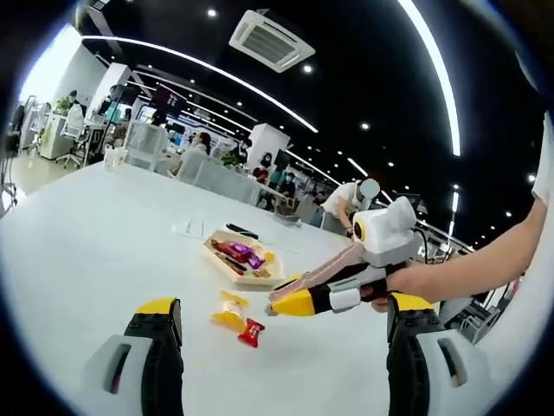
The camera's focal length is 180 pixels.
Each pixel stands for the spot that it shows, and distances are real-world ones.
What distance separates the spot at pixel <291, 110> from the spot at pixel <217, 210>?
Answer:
12.3 ft
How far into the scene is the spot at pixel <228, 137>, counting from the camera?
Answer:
18.8 ft
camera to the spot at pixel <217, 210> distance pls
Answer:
2.5 ft
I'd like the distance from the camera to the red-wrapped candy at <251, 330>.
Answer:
0.7 ft
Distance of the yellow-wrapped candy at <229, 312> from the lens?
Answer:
0.8 ft
